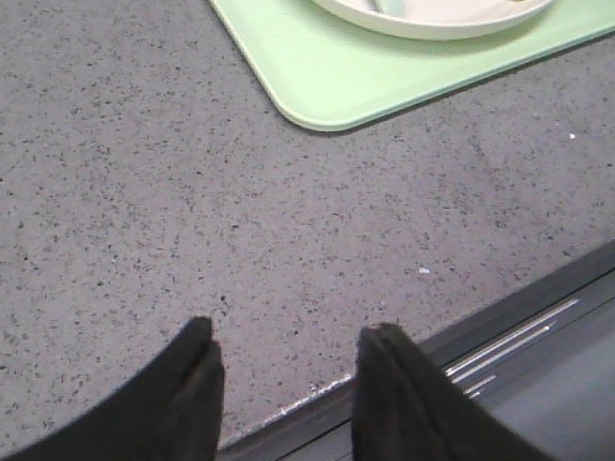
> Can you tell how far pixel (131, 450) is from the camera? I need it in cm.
About 7 centimeters
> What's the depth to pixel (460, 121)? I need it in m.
About 0.37 meters
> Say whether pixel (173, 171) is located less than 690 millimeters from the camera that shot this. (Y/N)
Y
